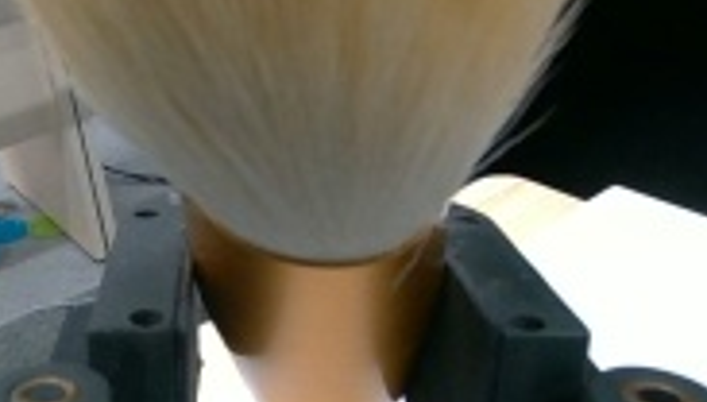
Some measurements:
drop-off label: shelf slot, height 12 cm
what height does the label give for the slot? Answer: 12 cm
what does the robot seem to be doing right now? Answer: it seems to be holding a brush between its gripper jaws.
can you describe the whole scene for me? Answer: a big brush with pale blond and greyish bristles fills the top of the view, with its shiny brown lower part between two dark gripper jaws. there's a bright white surface on the right with a black area above it. the left side is a blurry grey background with a light panel and small bits of blue and green.
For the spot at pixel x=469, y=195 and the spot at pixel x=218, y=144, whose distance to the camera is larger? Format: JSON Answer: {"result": "spot at pixel x=469, y=195"}
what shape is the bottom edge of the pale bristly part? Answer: a rounded curve
